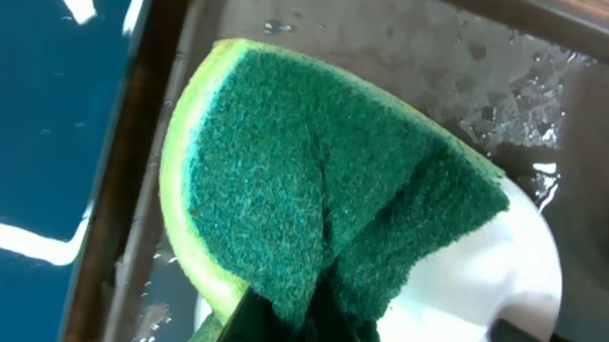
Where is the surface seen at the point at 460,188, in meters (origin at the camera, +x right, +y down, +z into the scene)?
(0.032, 0.003, 0.091)

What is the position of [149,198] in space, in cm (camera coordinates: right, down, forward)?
(-7.3, 1.3, 20.6)

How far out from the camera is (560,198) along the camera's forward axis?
0.240 m

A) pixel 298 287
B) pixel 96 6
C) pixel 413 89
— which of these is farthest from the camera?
pixel 413 89

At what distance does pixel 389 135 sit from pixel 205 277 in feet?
0.151

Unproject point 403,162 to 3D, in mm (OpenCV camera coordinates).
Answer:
(20, -2, 90)

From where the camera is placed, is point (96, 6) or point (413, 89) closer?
point (96, 6)

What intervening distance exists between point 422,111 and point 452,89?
17 millimetres

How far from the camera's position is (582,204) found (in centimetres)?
24.3

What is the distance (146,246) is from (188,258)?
14.2cm

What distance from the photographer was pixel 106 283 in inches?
8.81

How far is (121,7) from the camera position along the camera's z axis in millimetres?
182

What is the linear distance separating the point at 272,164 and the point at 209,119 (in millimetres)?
15

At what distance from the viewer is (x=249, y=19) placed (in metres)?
0.190

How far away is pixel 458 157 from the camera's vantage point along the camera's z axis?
0.302 feet

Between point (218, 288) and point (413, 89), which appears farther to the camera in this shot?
point (413, 89)

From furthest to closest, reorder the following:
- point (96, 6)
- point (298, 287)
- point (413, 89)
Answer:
point (413, 89) > point (96, 6) > point (298, 287)

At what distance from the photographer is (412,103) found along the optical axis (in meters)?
0.212

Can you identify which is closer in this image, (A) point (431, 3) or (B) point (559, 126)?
(A) point (431, 3)

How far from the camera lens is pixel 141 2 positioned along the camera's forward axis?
0.597 ft

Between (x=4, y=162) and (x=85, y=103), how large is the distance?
0.157ft

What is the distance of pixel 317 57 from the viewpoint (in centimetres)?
20.0

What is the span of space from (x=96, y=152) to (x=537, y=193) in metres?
0.224
